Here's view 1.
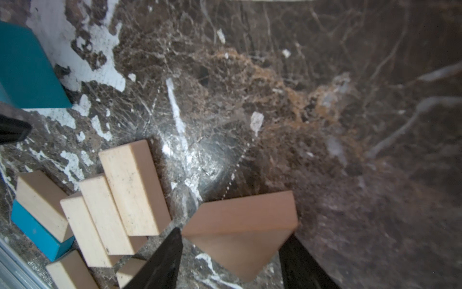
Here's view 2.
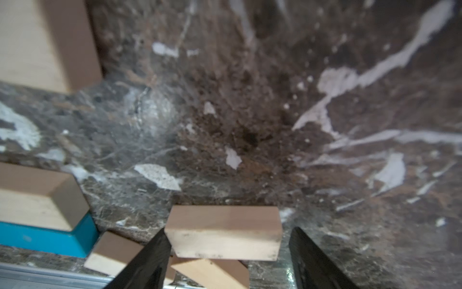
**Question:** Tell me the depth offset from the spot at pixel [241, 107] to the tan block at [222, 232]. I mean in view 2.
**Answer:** ~0.021 m

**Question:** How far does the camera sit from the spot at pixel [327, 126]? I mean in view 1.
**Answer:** ~0.080 m

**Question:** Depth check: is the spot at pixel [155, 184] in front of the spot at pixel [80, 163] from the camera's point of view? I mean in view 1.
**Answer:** yes

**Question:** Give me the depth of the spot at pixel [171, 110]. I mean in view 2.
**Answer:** ~0.061 m

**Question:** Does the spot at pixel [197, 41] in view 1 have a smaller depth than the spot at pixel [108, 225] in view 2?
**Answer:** yes

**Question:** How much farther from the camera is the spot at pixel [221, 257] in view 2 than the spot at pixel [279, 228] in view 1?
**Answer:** 0.026 m

